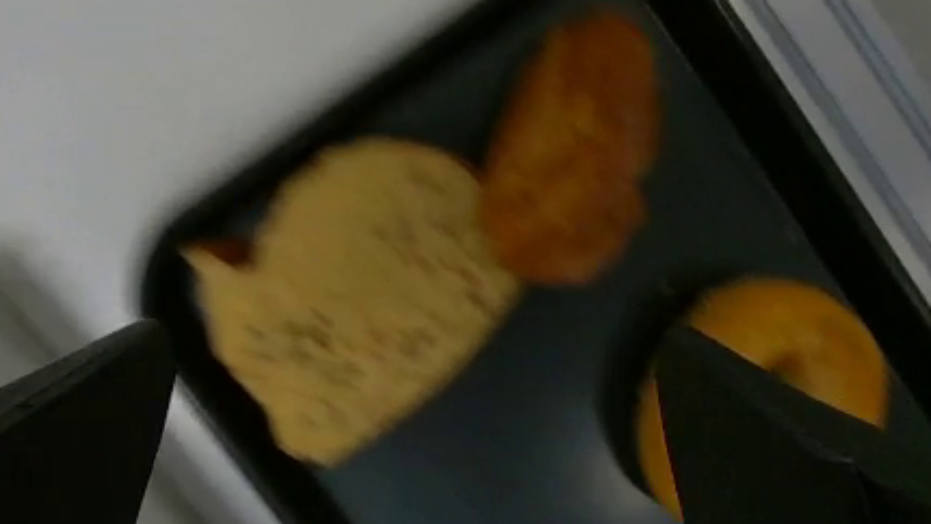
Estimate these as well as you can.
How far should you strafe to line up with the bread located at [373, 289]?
2.0 centimeters to the left
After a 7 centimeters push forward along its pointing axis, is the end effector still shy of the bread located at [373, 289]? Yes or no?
yes
